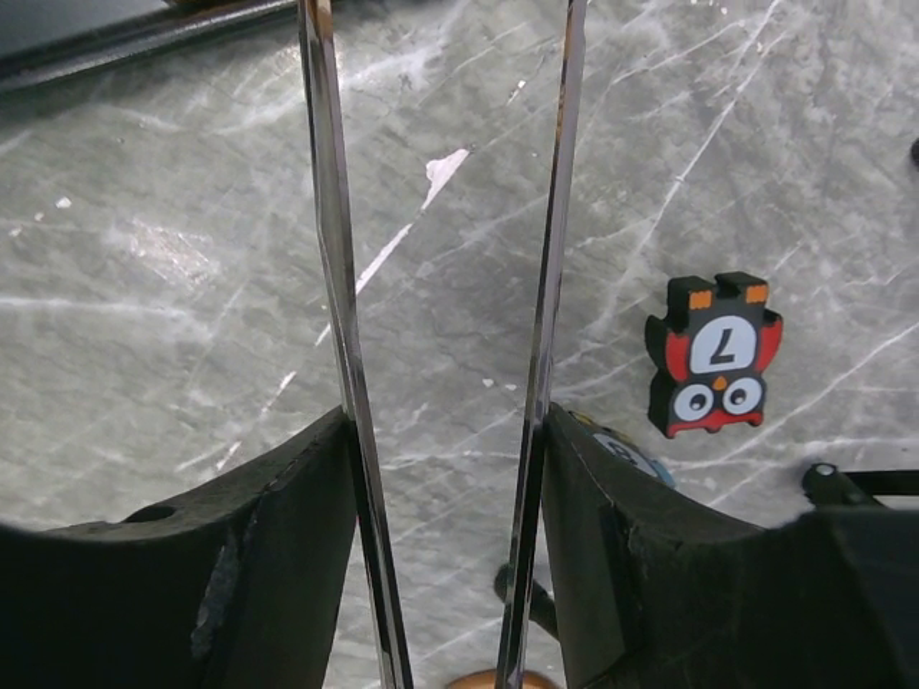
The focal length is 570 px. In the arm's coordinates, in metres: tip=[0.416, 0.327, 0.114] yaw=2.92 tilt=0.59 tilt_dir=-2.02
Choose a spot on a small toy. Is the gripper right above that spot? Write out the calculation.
Small toy: at (712, 345)
Going straight down, the gripper lands at: (427, 320)
Offset right in the picture ~ 0.120 m
Offset up in the picture ~ -0.012 m
Picture right, in the arm's axes = (cos(yaw), sin(yaw)) = (cos(2.92), sin(2.92)) = (-0.976, 0.220)
Picture up, in the arm's axes = (-sin(yaw), cos(yaw)) = (-0.220, -0.976)
Move = offset right * picture right + offset up * picture up = 0.120 * (-0.976, 0.220) + (-0.012) * (-0.220, -0.976) = (-0.114, 0.038) m
New position = tip + move = (0.416, 0.327) + (-0.114, 0.038) = (0.302, 0.365) m
Distance to move = sqrt((-0.114)**2 + 0.038**2) = 0.120 m
Lined up (within 0.02 m)? 0.120 >= 0.02, so no
